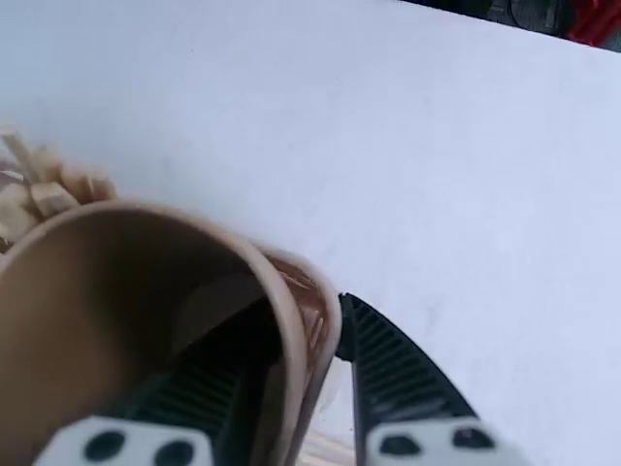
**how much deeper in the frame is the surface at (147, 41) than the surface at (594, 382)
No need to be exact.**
7 cm

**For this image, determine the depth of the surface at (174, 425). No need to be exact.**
8 cm

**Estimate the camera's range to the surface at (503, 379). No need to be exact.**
29 cm

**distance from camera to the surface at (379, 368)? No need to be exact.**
10 cm

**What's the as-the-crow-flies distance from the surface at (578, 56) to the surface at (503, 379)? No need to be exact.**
25 cm

